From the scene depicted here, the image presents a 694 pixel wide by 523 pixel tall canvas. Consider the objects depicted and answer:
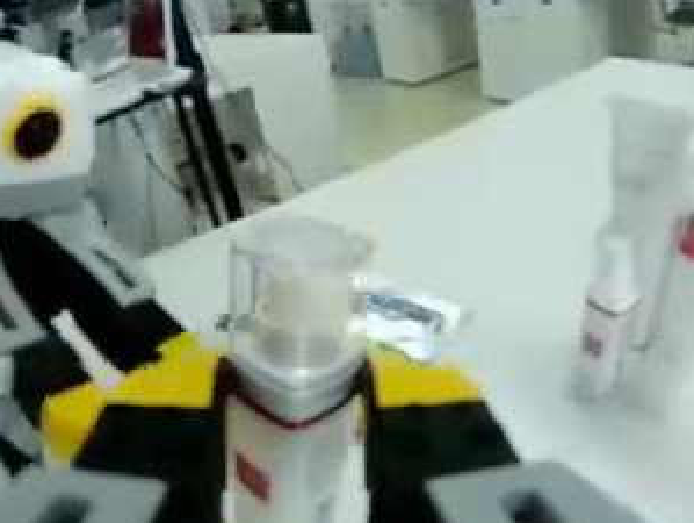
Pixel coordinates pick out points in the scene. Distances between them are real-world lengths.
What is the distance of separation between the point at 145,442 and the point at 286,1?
14.213ft

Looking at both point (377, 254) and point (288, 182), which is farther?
point (288, 182)

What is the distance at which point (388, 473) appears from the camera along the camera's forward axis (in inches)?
3.06

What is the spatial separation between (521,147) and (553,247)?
26.4 centimetres

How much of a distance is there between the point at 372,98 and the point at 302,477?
3.498 m

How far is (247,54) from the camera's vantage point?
1936mm

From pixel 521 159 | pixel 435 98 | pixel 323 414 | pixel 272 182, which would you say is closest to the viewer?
pixel 323 414

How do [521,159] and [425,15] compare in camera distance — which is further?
[425,15]

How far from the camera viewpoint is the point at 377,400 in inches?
3.91

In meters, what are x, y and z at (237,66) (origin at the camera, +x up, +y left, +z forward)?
(0.789, 0.444, 1.834)

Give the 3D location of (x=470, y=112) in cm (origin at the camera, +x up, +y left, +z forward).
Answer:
(86.9, -76.0, 278.9)

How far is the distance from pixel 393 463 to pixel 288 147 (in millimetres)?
2107

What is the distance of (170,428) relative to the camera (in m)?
0.085

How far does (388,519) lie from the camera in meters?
0.076

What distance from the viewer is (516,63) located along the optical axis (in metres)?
2.559

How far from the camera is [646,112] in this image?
0.693ft

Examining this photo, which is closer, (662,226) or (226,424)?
(226,424)

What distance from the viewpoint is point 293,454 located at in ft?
0.356

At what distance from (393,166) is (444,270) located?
270 millimetres

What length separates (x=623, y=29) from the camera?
2394 millimetres

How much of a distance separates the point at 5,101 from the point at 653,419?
37.6 centimetres

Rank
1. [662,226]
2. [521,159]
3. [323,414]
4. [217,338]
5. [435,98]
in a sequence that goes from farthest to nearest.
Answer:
1. [435,98]
2. [521,159]
3. [217,338]
4. [662,226]
5. [323,414]

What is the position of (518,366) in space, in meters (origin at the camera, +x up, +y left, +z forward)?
(-0.082, -0.126, 0.340)
